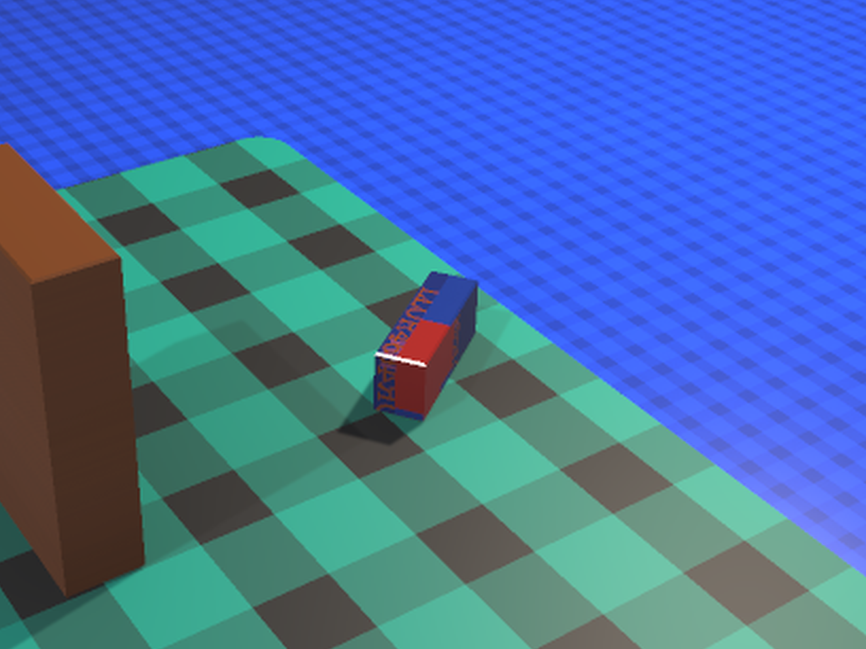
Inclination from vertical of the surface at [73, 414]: 0 deg
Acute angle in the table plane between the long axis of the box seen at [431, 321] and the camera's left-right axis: 71 deg
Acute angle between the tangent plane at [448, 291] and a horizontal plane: 0 deg
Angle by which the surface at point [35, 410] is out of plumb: 0 deg
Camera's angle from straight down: 56 deg
